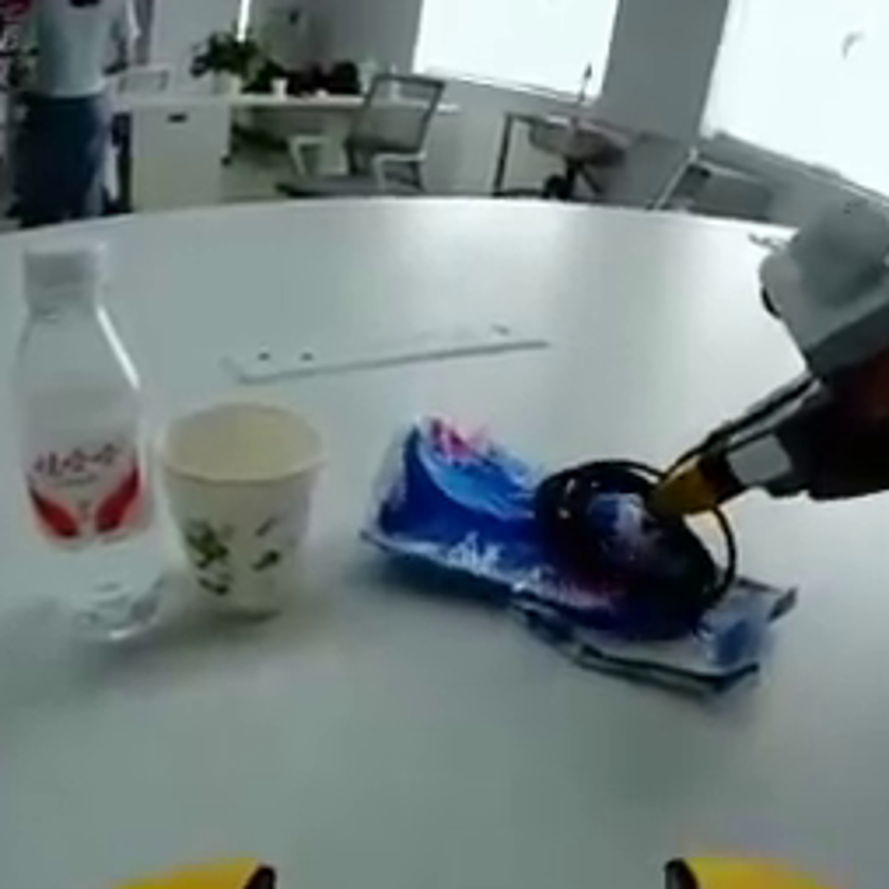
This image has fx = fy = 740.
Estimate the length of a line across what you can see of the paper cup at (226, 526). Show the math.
Actual size ≈ 9.2 cm
Edge pixels: (212, 600), (251, 404)
Apparent size = √((251 − 212)² + (600 − 404)²) = 200 px
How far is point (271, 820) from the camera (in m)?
0.25
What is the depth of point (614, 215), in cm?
129.1
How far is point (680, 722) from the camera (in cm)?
32.0
